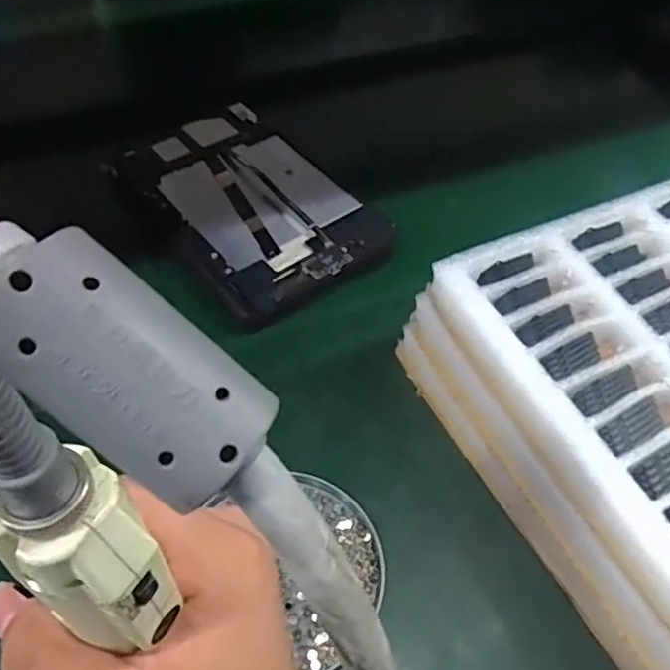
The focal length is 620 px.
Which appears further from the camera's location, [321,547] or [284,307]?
[284,307]

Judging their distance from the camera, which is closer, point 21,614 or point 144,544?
point 144,544

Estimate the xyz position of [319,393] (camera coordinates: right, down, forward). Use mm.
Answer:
(-11, 42, 436)

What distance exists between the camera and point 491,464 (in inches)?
15.24

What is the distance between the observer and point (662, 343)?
363mm

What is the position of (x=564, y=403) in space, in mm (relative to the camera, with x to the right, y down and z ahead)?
(123, 37, 330)

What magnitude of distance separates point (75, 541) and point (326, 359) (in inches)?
12.76

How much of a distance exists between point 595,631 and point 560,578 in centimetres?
3.1

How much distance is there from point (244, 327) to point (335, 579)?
14.86 inches

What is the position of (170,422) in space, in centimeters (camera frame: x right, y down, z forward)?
(-1.9, 1.0, 7.3)

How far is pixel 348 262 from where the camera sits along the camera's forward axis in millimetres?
492

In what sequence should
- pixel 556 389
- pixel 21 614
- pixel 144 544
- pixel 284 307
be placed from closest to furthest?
1. pixel 144 544
2. pixel 21 614
3. pixel 556 389
4. pixel 284 307

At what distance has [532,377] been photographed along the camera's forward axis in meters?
0.342

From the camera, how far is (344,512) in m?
0.375

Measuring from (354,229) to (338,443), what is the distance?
0.189 meters

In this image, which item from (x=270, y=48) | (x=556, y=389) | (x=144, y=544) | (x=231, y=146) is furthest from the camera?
(x=270, y=48)

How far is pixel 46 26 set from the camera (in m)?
0.695

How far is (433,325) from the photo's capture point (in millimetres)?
411

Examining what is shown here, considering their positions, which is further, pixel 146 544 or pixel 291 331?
pixel 291 331

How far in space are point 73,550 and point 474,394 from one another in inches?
11.35

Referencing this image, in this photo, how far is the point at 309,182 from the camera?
1.795 feet

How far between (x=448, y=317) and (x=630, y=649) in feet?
0.669

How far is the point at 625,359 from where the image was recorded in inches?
14.00
